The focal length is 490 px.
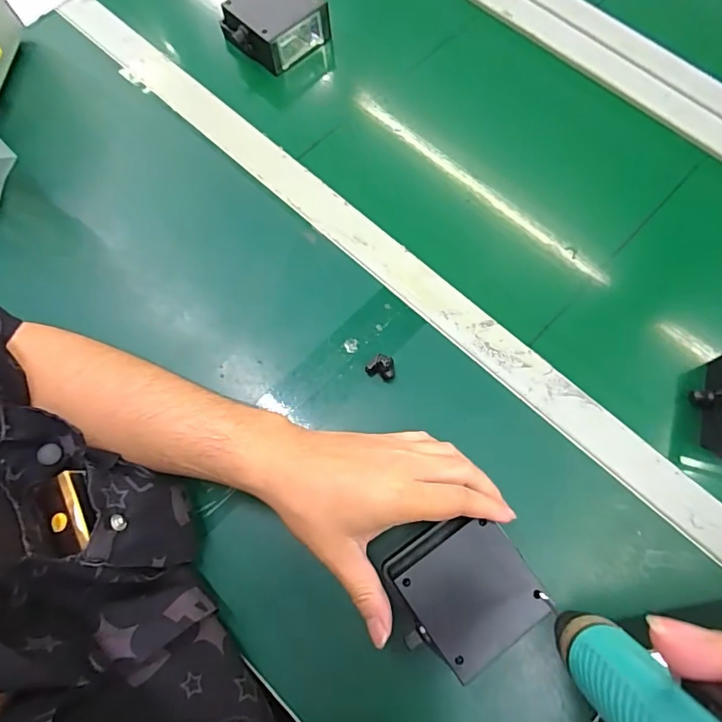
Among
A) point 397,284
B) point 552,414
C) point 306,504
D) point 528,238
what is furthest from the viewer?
point 528,238

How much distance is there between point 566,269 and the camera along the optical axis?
0.902m

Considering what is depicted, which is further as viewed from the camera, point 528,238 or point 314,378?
point 528,238

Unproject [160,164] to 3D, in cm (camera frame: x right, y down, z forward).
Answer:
(-20.2, -19.9, 50.7)

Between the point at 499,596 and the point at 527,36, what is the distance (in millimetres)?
585

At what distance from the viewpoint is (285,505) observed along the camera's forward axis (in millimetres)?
322

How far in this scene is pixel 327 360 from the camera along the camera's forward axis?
431 millimetres

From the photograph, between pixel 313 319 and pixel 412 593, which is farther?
pixel 313 319

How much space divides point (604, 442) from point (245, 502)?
30.1 cm

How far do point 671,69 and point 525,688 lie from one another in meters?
0.614

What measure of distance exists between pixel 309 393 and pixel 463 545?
17.6 centimetres

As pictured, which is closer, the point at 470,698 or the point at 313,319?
the point at 470,698

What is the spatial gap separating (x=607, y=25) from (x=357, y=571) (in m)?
0.622

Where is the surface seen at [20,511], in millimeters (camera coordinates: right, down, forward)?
(-197, 88, 290)

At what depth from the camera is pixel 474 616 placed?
12.95 inches

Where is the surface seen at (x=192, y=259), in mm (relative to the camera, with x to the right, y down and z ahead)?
(-163, -98, 484)

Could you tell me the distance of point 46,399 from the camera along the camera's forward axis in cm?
33.5

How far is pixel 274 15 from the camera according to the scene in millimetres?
601

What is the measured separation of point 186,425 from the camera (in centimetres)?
33.5

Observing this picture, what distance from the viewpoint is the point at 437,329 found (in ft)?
1.431

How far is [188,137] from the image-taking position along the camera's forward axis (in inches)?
20.17

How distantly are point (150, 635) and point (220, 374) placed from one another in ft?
0.669

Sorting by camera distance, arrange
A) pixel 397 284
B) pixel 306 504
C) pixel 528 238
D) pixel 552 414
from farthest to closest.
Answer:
pixel 528 238 > pixel 397 284 > pixel 552 414 > pixel 306 504
